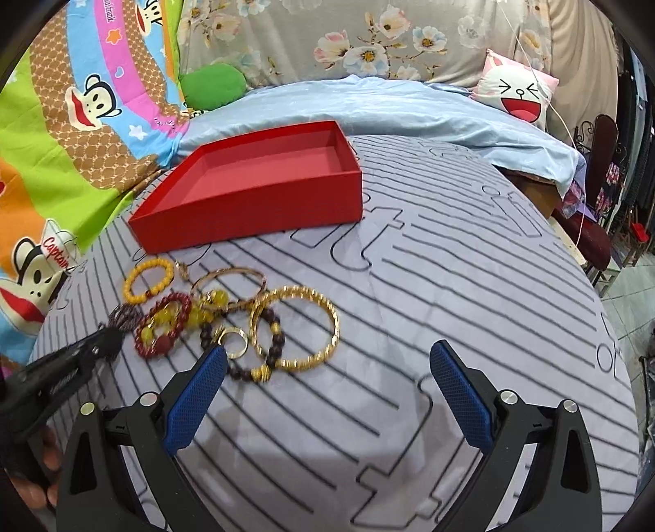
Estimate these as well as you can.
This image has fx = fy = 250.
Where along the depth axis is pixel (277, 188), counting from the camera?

Looks like 19 cm.

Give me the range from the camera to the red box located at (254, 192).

Estimated at 20 cm.

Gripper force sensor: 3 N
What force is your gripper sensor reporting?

The gripper force sensor reads 3 N.

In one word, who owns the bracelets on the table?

Unknown

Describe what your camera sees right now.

A round table with a patterned grey cloth holds an open red box and a pile of bracelets, with a bed, a colourful cartoon blanket and cushions behind it and gripper jaws in front.

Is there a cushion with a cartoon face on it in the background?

Yes, there is.

